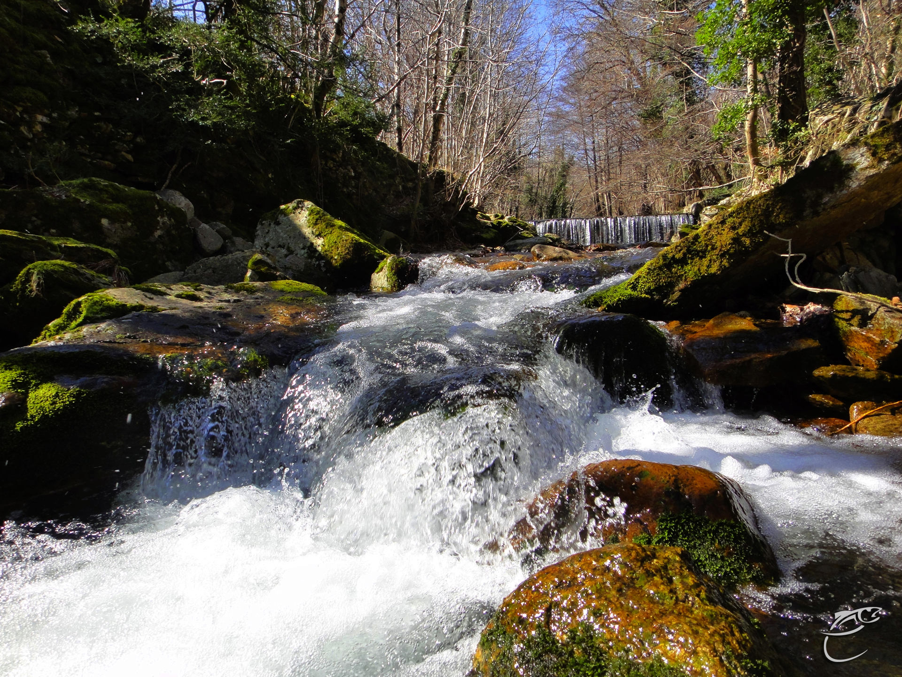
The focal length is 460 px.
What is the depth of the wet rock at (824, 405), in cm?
383.0
